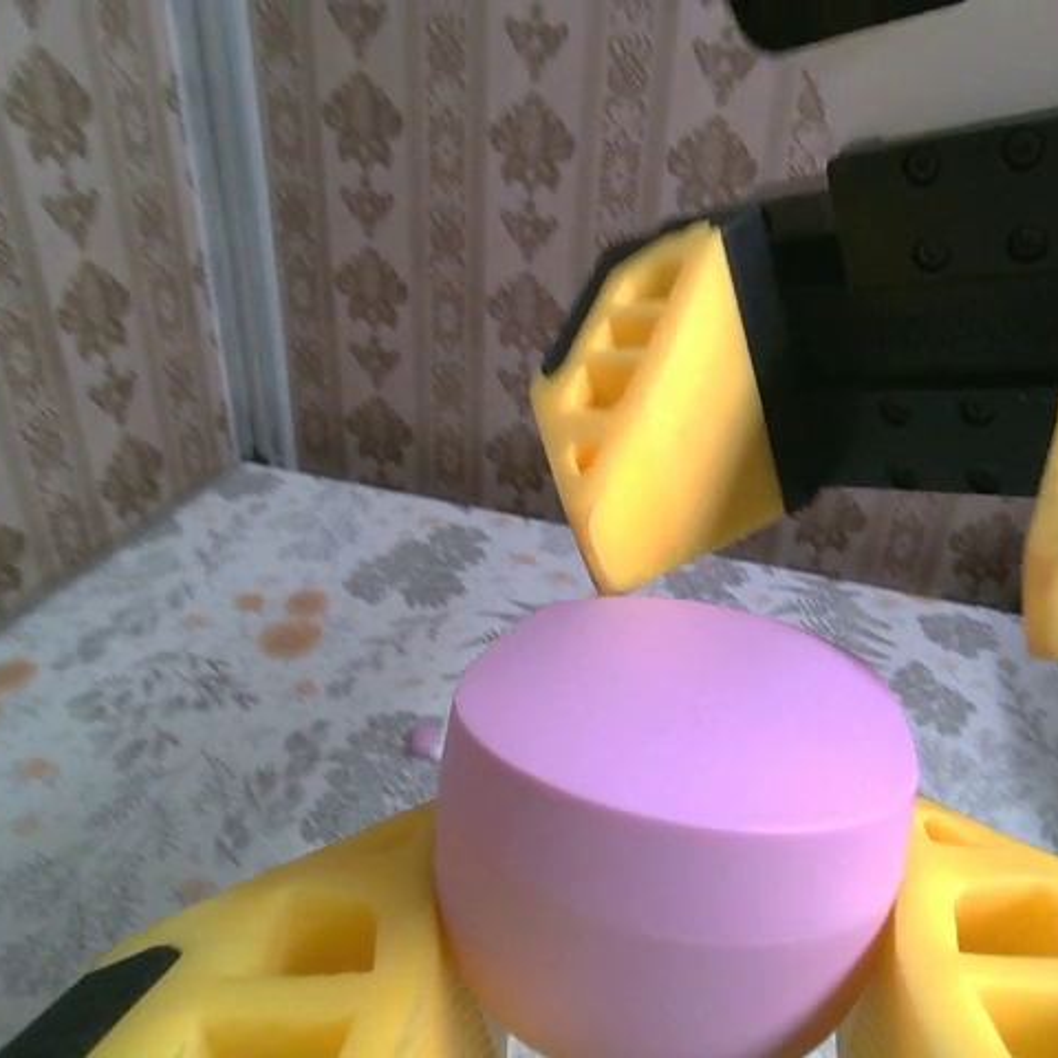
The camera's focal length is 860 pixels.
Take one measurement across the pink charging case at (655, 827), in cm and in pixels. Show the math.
Actual span ≈ 3.6 cm
Opposite edges: (437, 827), (909, 827)
Apparent span = 909 - 437 = 472 px
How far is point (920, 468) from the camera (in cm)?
17.2
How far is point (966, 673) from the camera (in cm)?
61.8
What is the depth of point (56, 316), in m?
0.592
